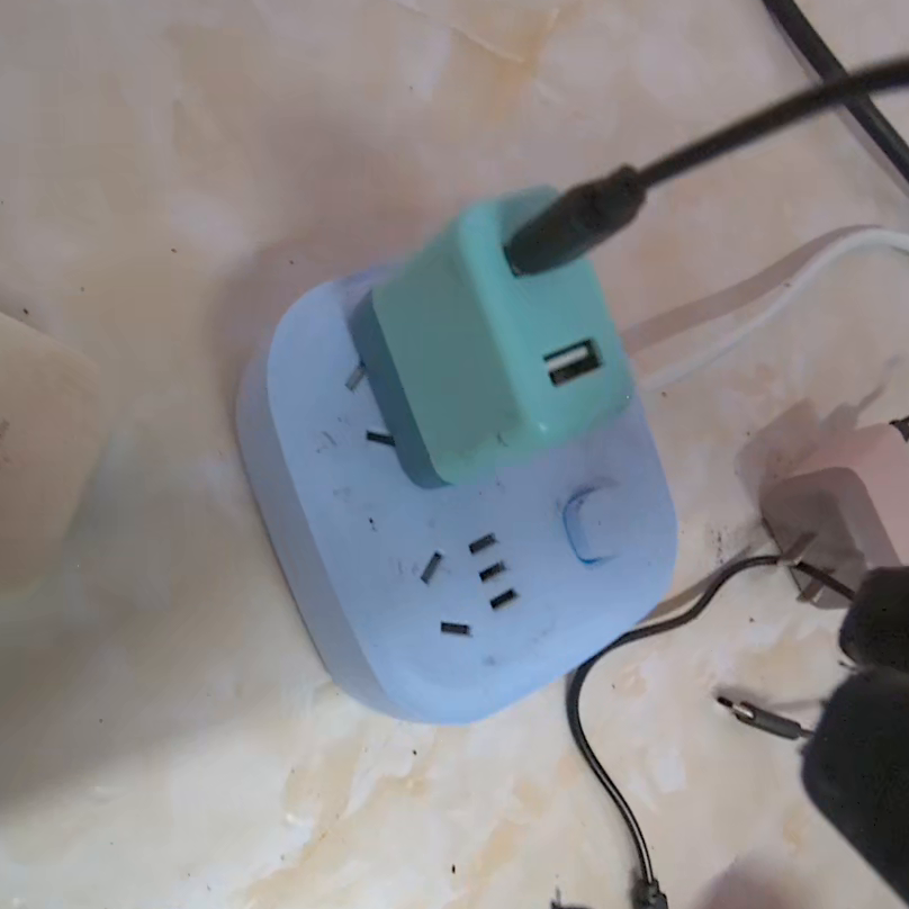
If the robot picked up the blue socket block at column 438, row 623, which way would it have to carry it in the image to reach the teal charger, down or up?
Up.
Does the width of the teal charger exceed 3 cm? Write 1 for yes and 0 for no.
1
